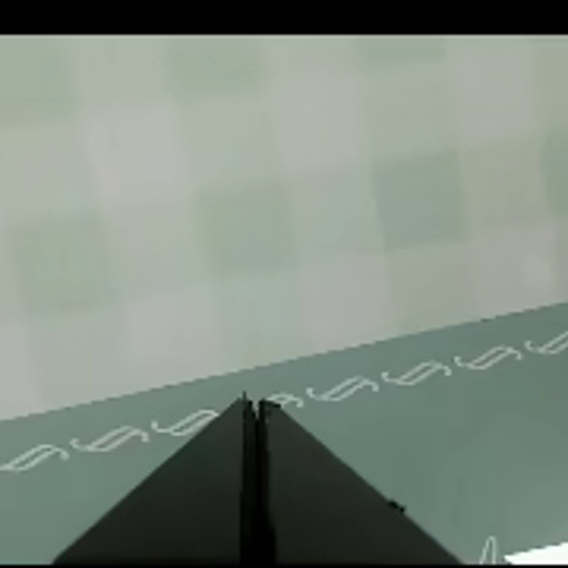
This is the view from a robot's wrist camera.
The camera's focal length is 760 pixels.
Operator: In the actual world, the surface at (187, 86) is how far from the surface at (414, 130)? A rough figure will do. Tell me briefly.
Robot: Roughly 100 mm in a straight line.
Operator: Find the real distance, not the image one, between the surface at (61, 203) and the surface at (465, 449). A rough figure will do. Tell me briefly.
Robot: It's about 212 mm.
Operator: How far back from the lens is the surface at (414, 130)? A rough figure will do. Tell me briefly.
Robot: 336 mm.
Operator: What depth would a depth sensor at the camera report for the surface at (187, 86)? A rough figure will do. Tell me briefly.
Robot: Approximately 317 mm.
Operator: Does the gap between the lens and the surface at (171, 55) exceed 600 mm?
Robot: nope
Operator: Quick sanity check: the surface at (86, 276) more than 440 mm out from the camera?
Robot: nope
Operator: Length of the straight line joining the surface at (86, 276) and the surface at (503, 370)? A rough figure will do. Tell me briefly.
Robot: Around 193 mm, point to point.
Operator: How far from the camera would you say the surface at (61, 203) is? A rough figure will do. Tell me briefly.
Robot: Roughly 313 mm.
